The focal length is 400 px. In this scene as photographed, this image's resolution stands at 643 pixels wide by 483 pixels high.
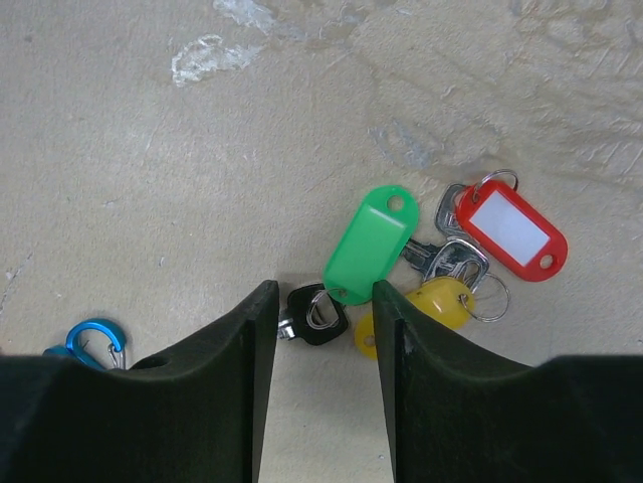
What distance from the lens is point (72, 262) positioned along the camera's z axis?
0.156 metres

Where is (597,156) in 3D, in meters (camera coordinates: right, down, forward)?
(0.098, -0.033, 0.142)

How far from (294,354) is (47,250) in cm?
10.7

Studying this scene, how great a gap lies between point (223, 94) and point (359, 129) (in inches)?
1.98

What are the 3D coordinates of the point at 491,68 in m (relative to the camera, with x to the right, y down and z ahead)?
(0.057, -0.062, 0.137)

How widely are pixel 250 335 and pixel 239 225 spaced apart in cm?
6.6

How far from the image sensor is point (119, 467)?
4.2cm

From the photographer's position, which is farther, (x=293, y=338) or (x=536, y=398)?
(x=293, y=338)

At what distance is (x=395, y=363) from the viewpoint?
0.093 m

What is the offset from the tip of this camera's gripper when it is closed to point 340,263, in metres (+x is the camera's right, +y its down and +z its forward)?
(0.006, -0.010, -0.001)

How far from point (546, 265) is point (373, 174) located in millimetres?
76

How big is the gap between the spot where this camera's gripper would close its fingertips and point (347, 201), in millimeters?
34

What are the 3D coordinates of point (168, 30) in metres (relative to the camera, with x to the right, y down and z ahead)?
(-0.056, -0.076, 0.137)

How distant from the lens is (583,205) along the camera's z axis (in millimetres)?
146

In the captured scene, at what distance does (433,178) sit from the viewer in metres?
0.145

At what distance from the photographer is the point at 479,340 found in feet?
0.522

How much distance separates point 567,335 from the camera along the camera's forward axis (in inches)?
6.20

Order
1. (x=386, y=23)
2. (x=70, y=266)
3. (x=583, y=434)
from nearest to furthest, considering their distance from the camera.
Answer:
(x=583, y=434) < (x=386, y=23) < (x=70, y=266)

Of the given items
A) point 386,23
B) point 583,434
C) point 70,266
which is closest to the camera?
point 583,434

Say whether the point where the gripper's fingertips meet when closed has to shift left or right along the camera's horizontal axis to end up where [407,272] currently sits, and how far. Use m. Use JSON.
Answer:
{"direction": "right", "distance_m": 0.032}

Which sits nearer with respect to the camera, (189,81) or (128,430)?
(128,430)

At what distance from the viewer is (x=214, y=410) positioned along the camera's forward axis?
6.3cm

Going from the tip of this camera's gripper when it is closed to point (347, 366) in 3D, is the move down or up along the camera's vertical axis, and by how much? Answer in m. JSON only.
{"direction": "down", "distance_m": 0.034}

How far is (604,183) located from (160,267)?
0.172 m

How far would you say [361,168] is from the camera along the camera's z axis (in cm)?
14.5

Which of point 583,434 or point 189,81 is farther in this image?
point 189,81

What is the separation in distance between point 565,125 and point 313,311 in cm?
11.5
